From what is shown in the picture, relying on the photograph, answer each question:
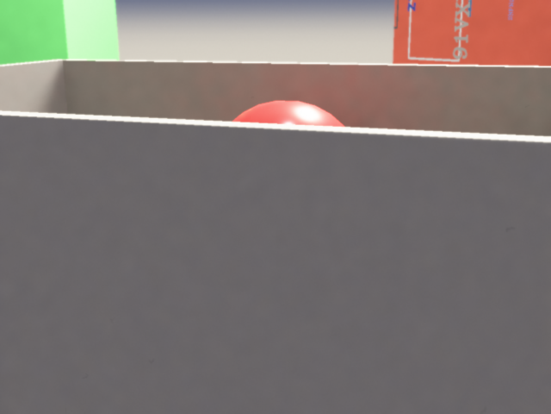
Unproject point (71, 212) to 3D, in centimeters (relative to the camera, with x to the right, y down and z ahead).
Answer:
(-5.1, 0.1, 16.9)

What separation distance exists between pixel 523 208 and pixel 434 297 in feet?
0.09

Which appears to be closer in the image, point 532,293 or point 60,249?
point 532,293

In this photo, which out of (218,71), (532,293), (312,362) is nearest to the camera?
(532,293)

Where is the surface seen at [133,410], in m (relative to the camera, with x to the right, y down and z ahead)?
(-0.037, 0.053, 0.178)

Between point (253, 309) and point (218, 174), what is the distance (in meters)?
0.03

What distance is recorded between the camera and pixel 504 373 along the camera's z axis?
0.14 m

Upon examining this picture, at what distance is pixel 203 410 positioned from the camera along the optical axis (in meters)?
0.17

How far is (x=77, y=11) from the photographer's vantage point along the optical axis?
142.1cm

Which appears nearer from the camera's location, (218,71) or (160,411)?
(160,411)

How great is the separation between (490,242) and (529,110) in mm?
194

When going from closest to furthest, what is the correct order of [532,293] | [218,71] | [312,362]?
[532,293]
[312,362]
[218,71]

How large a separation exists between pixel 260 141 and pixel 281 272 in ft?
0.10

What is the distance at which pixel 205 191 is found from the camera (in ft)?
0.50

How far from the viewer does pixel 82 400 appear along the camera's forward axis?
7.22 inches

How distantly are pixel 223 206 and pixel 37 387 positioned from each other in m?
0.08

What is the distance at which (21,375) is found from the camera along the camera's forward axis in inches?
7.45

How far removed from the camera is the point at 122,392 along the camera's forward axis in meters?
0.18

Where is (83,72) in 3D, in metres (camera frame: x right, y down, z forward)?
(-0.109, -0.076, 0.384)

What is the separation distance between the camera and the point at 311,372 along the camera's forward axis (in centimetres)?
15.6

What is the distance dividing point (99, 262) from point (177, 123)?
0.04 meters

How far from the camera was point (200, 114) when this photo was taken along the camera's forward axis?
365mm

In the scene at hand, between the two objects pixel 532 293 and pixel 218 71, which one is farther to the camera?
pixel 218 71
